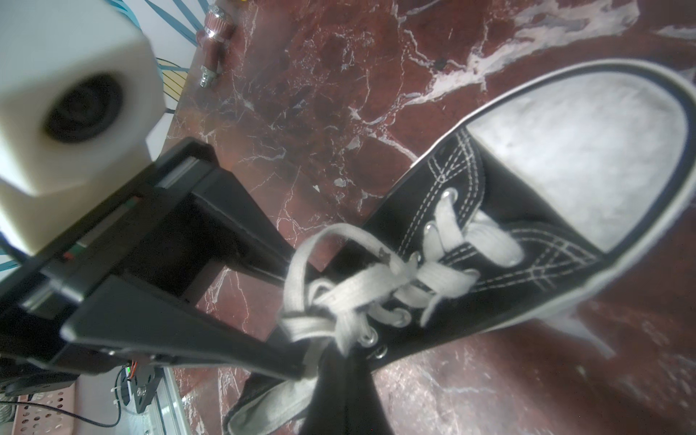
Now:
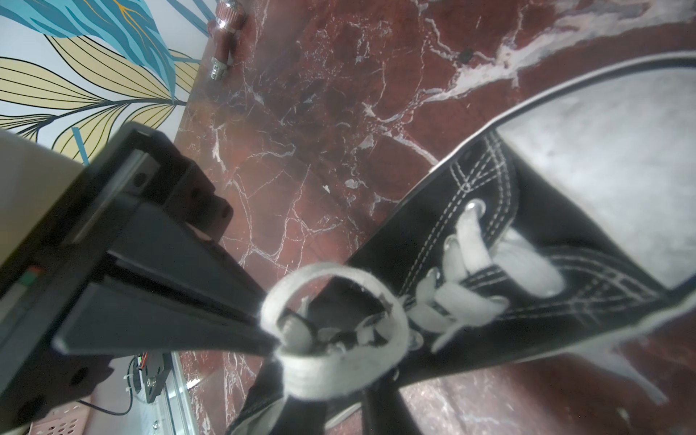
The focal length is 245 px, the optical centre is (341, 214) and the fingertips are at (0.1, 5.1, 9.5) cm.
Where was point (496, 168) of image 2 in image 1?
[466, 160]
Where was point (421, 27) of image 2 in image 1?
[400, 38]
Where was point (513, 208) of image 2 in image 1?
[480, 193]
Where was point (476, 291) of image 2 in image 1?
[452, 267]
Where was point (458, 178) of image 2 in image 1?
[435, 171]
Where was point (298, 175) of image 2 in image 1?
[289, 177]
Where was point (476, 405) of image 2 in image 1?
[458, 378]
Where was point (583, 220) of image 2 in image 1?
[536, 199]
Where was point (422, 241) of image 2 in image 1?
[405, 229]
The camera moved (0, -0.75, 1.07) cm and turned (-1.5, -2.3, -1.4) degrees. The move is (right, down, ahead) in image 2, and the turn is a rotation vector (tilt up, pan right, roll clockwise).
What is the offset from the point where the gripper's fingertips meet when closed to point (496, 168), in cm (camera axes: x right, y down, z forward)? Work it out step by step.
Same point in image 1: (466, 160)
Lens distortion: small
Without the rotation = (466, 160) rotated by (1.5, 2.3, 1.4) degrees = (481, 155)
Shift in x = 481 - 496 = -15 px
Pixels from centre = 481 - 341 = 140 px
Depth = (focal length * move right - pixels from centre * move ahead) / shift = (245 * 0 - 140 * 1.07) / (-15) = (0 - 149.8) / (-15) = -149.8 / (-15) = 10.0 cm
Right of the camera: about 6.3 cm
Down from the camera: about -1.7 cm
From the fingertips = (right, down, depth) - fingertips = (6.3, -1.7, 10.0) - (0.1, 5.1, 9.5) = (6.2, -6.8, 0.5) cm
Would closing now pinch that exact spot? no
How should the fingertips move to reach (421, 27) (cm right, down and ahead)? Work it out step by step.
Same point in image 1: (400, 38)
Lens distortion: small
Without the rotation = (400, 38) rotated by (1.5, 2.3, 1.4) degrees = (416, 28)
Shift in x = 416 - 421 = -5 px, too small to triangulate
Estimated depth: about 17.5 cm
Right of the camera: about 5.7 cm
Down from the camera: about -12.5 cm
From the fingertips = (right, down, depth) - fingertips = (5.7, -12.5, 17.5) - (0.1, 5.1, 9.5) = (5.6, -17.6, 8.0) cm
Would closing now pinch that exact spot? no
